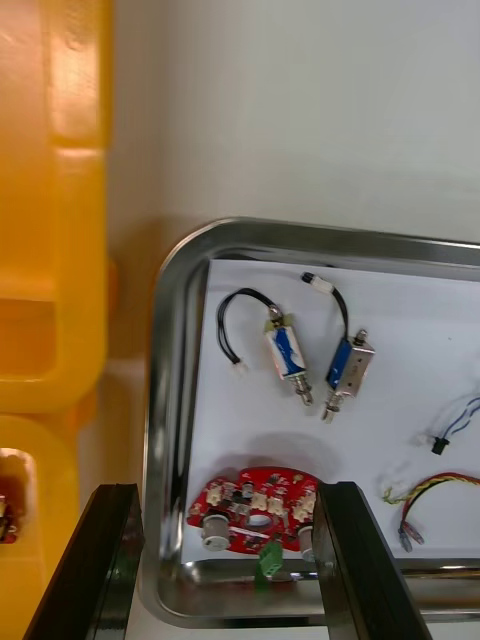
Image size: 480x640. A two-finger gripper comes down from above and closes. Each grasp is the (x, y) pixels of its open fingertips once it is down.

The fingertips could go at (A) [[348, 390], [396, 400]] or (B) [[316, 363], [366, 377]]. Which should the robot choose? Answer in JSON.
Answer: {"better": "B", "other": "finger_hits_object"}

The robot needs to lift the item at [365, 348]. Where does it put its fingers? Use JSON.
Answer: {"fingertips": [[318, 360], [370, 369]]}

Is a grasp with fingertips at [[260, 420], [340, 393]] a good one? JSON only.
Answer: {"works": false, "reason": "slips"}

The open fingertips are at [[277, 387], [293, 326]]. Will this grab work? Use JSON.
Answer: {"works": false, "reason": "finger_hits_object"}

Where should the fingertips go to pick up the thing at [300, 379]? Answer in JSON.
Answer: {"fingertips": [[252, 365], [317, 345]]}

